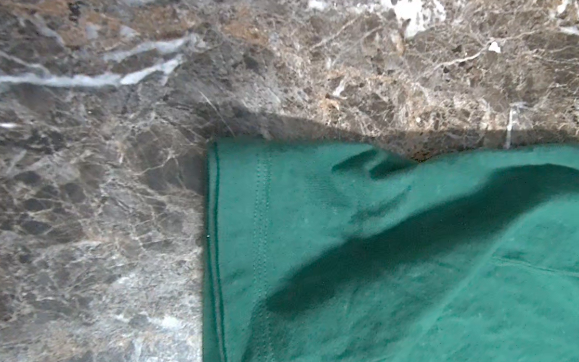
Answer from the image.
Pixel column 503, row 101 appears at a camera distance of 210mm.
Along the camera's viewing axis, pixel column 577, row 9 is 213mm out.
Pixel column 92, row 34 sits 170mm from the camera.
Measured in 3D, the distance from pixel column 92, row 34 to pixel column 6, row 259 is 96mm.
